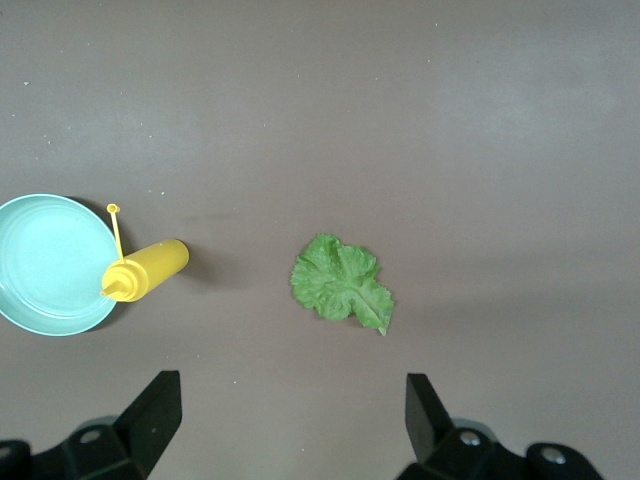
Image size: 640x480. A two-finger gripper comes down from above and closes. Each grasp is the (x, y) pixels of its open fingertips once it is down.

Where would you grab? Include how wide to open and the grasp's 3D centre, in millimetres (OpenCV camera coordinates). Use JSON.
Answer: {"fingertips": [[113, 243], [149, 303]], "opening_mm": 75, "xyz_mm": [-206, 34, 417]}

